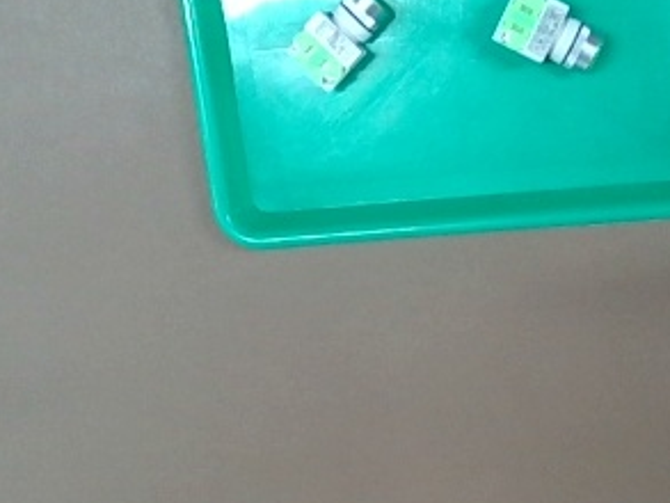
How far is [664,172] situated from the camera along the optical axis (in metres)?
0.57

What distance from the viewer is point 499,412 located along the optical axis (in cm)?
62.3

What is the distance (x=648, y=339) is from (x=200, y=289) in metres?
0.32

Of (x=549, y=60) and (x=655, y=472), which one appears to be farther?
(x=655, y=472)

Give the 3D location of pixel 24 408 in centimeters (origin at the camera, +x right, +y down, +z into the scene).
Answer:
(-23.1, 11.9, 68.5)

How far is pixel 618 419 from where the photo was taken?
0.61 meters

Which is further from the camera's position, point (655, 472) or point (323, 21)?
point (655, 472)

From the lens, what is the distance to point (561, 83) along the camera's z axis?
56.8cm

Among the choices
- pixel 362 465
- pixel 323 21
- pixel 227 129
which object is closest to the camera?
pixel 323 21

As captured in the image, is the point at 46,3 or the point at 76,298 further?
the point at 76,298

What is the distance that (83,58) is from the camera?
61.7 cm

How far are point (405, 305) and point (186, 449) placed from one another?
20.2 cm

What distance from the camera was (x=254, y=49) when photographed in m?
0.60

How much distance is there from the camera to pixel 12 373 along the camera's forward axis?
680mm

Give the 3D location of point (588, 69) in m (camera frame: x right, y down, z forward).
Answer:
(0.163, -0.116, 0.563)

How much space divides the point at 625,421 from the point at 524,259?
14.1 cm

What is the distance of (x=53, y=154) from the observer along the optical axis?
0.64 metres

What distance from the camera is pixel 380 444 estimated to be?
644 millimetres

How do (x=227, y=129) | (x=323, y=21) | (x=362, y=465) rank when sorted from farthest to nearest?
(x=362, y=465) → (x=227, y=129) → (x=323, y=21)

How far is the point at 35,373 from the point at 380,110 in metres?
0.32

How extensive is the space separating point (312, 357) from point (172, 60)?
0.726 feet

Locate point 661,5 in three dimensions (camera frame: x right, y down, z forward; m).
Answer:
(0.204, -0.154, 0.547)

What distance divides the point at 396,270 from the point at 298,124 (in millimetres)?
118
